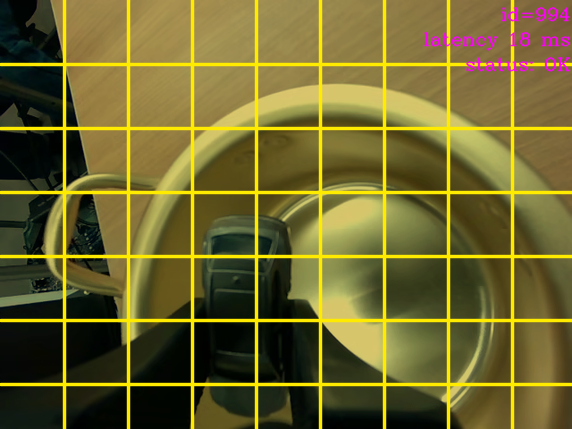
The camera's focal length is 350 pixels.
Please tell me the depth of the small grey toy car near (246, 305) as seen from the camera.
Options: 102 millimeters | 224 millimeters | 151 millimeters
102 millimeters
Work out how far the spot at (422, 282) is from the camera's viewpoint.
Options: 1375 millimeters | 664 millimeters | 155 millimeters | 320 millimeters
155 millimeters
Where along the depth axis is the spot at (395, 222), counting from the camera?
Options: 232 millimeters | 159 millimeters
159 millimeters
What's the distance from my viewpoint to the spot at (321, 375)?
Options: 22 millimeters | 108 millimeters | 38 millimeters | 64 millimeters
64 millimeters
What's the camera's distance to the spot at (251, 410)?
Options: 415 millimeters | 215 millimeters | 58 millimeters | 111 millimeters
111 millimeters
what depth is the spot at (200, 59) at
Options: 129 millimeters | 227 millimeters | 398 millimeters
227 millimeters
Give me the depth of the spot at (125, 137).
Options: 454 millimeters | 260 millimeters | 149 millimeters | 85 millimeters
260 millimeters
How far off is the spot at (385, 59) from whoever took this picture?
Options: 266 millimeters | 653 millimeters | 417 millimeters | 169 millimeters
169 millimeters
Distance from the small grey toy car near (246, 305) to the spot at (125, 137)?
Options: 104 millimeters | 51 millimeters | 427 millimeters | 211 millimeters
211 millimeters
